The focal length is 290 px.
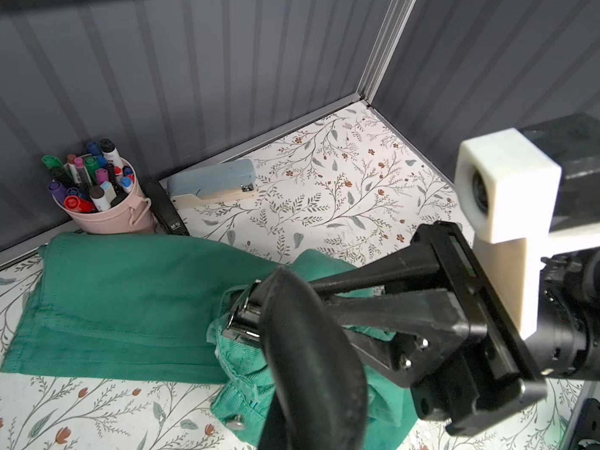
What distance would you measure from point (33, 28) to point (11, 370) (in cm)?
36.6

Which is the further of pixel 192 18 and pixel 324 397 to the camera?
pixel 192 18

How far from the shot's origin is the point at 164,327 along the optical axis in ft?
1.338

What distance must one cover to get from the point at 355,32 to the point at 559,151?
0.639 meters

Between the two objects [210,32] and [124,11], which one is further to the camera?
[210,32]

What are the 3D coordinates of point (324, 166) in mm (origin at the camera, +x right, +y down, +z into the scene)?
(54, -118, 621)

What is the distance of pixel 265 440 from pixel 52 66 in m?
0.426

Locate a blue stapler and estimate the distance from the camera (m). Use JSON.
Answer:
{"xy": [215, 182], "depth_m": 0.490}

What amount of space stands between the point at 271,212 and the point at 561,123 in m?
0.464

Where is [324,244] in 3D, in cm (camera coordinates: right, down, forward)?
(4.7, 3.4, 53.4)

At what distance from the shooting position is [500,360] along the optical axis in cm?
12.8

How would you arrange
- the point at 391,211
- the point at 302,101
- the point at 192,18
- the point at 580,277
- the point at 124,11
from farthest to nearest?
the point at 302,101
the point at 391,211
the point at 192,18
the point at 124,11
the point at 580,277

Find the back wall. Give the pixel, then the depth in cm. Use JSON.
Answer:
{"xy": [127, 76], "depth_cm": 38.1}

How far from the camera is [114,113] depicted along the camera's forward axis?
1.328ft

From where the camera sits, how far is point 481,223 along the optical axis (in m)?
0.114

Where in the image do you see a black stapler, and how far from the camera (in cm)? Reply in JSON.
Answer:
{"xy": [169, 217], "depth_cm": 45.9}

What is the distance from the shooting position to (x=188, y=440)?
1.194 ft

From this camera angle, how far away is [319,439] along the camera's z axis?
0.199 ft

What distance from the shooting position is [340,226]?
21.97 inches

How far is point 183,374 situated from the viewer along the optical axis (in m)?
0.392
